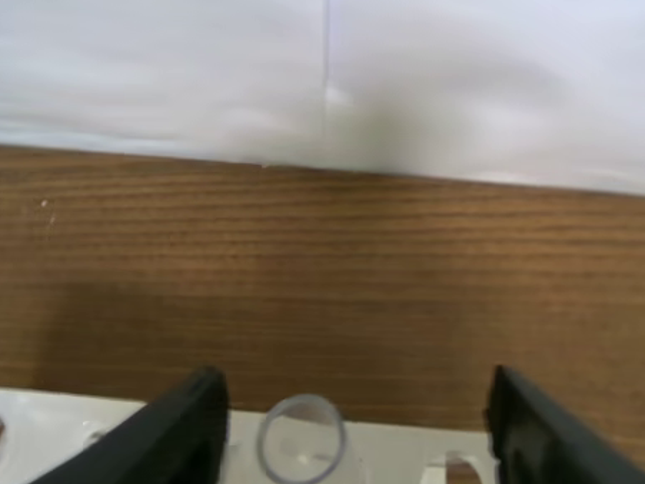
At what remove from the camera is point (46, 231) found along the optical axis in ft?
0.851

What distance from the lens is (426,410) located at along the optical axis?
8.39 inches

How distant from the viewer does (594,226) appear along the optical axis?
26.1cm

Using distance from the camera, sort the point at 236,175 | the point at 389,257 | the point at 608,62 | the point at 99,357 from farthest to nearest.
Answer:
the point at 236,175 > the point at 389,257 > the point at 99,357 > the point at 608,62

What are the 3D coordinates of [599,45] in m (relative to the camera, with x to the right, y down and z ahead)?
(0.120, -0.085, 0.195)

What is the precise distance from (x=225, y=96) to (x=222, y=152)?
0.138 ft

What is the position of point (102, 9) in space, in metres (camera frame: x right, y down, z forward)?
(-0.092, -0.098, 0.204)

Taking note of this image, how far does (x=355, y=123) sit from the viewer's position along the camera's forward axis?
0.819 ft

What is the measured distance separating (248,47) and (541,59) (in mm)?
132

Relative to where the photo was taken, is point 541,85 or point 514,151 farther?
point 514,151

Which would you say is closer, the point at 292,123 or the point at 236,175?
the point at 292,123

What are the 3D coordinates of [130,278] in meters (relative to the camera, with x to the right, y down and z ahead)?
(-0.097, 0.019, 0.245)

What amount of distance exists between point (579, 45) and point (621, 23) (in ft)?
0.055

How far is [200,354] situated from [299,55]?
0.147m

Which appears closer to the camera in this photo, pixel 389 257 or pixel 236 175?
pixel 389 257

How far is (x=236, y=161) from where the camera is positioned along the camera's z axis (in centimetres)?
28.0

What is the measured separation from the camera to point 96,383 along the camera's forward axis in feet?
0.720

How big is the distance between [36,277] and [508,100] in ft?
0.830

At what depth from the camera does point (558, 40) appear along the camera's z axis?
19.5 centimetres

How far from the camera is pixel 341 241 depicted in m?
0.255

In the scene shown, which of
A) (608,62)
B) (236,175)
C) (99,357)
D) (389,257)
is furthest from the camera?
(236,175)

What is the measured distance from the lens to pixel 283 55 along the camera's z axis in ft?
0.710
